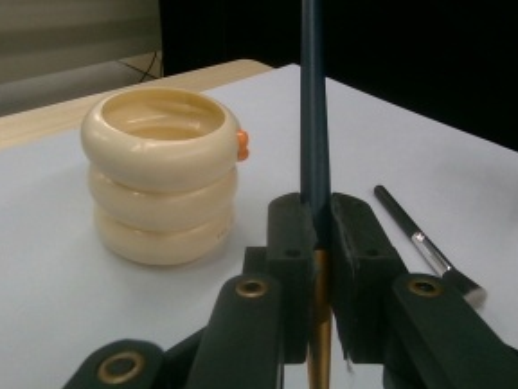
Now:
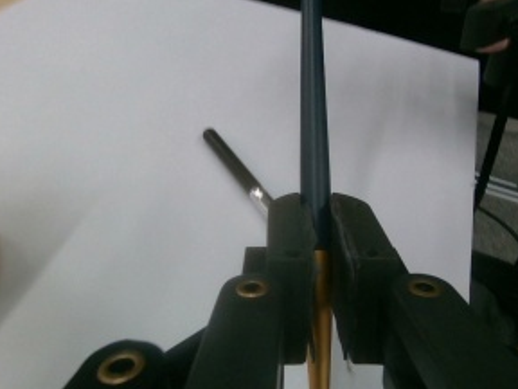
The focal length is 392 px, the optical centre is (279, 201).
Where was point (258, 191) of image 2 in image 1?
[419, 236]
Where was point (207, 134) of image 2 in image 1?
[378, 188]
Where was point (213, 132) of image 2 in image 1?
[382, 188]
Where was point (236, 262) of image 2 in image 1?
hidden
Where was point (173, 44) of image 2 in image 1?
[348, 126]
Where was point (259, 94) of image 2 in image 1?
[416, 172]
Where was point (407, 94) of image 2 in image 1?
out of view
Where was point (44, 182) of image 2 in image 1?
[257, 192]
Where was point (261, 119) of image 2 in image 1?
[418, 190]
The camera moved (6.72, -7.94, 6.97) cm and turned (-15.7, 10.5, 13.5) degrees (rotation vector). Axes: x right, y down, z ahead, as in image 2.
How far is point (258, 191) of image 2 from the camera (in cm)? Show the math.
Same point in image 1: (419, 236)
Lens distortion: small
With the camera's turn undone = (419, 236) rotated by (15.7, -10.5, -13.5) degrees = (336, 104)
Shift in y = 104 - 191 = -87 px
Pixels from centre = 104 - 201 = -97 px
Depth = (focal length · move down - pixels from centre · move ahead) / shift = (392 · (-7.94) - (-97) · 6.97) / (-87) = (-3112.48 - (-676.09)) / (-87) = -2436.39 / (-87) = 28.0 cm
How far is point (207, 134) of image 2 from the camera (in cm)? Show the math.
Same point in image 1: (378, 188)
Lens distortion: small
With the camera's turn undone = (378, 188) rotated by (15.7, -10.5, -13.5) degrees = (289, 64)
Shift in x = 289 - 207 = 82 px
Pixels from centre = 289 - 279 = 10 px
Depth = (focal length · move right - pixels from centre · move ahead) / shift = (392 · 6.72 - 10 · 6.97) / 82 = (2634.24 - 69.7) / 82 = 2564.54 / 82 = 31.3 cm
